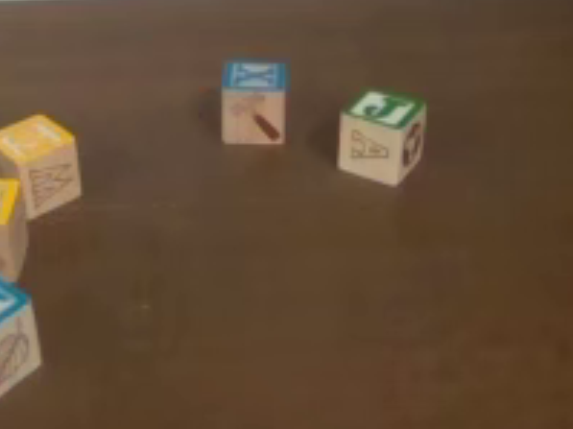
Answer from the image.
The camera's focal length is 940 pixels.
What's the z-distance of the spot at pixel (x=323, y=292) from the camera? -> 0.388 m.
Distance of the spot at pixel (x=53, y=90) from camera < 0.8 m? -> Yep.
